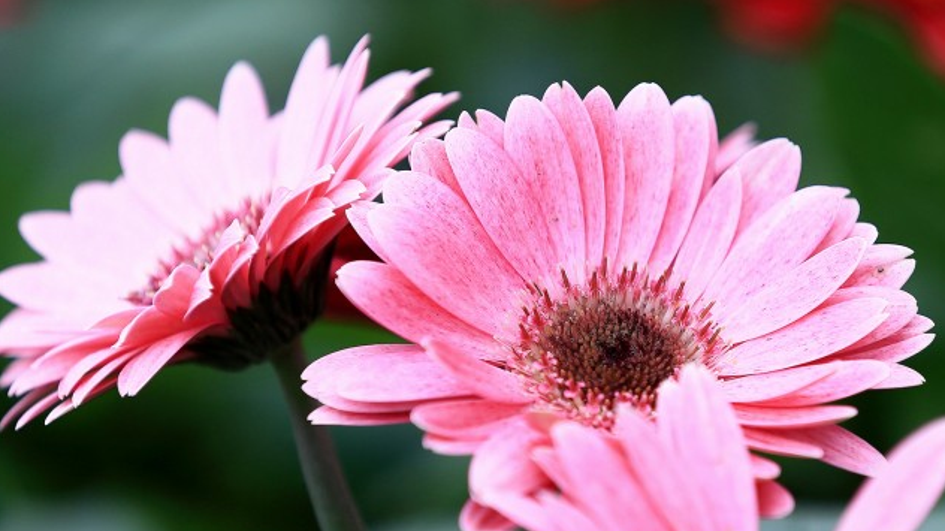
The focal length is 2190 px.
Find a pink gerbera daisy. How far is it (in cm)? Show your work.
Pixel: (615, 287)
Edge pixels: (341, 283), (911, 296)
Size in the image = √((911 − 341)² + (296 − 283)²) = 570 px
True size ≈ 8.8 cm
Depth = focal length × true size ÷ size in the image = 2190 × 8.8 ÷ 570 = 33.8 cm
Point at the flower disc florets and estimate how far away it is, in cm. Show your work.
Pixel: (609, 341)
Edge pixels: (509, 365), (709, 319)
Size in the image = √((709 − 509)² + (365 − 319)²) = 205 px
True size ≈ 3.3 cm
Depth = focal length × true size ÷ size in the image = 2190 × 3.3 ÷ 205 = 35.3 cm
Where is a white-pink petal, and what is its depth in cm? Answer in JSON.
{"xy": [891, 506], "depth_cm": 28.8}
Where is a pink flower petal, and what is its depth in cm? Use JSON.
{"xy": [696, 464], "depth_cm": 29.5}
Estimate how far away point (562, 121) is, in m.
0.34
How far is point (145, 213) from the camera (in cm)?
40.3
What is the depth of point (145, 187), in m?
0.40
